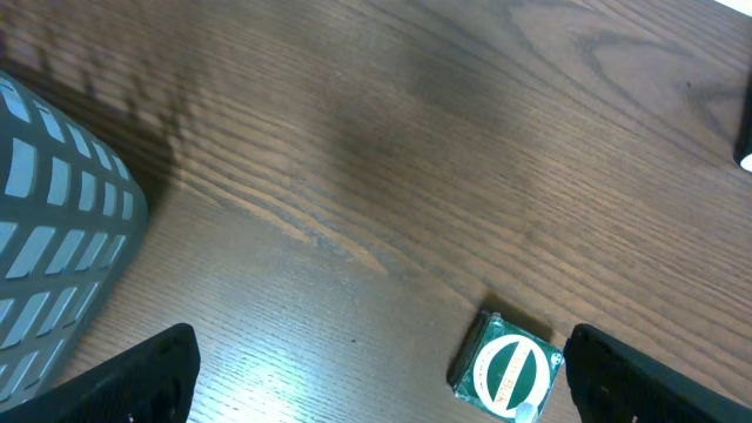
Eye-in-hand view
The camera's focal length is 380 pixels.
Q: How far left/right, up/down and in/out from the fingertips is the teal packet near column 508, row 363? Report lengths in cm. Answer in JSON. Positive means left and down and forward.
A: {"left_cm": -9.1, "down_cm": 14.2, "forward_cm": 12.3}
